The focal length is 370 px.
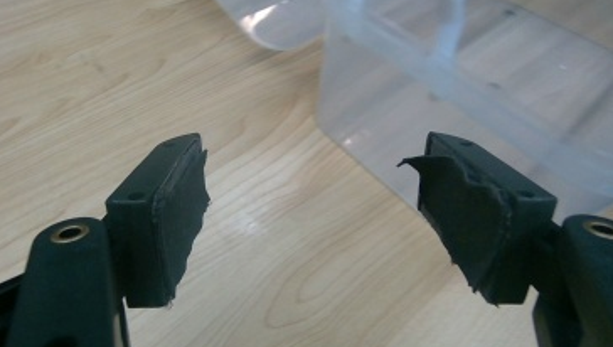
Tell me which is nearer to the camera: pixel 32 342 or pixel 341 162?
pixel 32 342

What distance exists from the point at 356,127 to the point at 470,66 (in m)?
0.163

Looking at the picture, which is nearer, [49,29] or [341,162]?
[341,162]

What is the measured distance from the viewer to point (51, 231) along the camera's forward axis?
7.0cm

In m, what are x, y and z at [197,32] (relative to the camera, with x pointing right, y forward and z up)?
(-0.100, 0.329, 0.129)

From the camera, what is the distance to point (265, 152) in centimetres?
25.7

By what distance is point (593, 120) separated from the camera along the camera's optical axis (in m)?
0.313

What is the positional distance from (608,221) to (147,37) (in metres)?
0.342

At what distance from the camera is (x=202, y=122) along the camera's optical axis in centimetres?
26.8

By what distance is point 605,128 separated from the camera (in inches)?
12.12

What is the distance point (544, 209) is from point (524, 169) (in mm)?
104

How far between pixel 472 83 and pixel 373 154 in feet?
0.306

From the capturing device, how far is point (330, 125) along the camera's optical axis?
26.6 centimetres

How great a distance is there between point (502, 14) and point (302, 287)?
0.373 metres

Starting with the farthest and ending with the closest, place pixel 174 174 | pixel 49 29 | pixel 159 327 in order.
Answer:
pixel 49 29 → pixel 159 327 → pixel 174 174

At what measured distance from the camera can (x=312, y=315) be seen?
0.648 feet

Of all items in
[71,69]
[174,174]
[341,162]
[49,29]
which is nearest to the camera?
[174,174]

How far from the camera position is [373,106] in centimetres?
22.8

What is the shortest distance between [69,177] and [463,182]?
9.32 inches

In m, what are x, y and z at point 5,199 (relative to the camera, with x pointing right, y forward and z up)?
(-0.185, 0.215, -0.016)

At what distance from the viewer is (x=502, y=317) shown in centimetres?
20.8

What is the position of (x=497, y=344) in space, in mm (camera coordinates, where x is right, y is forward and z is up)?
(102, 200, -91)
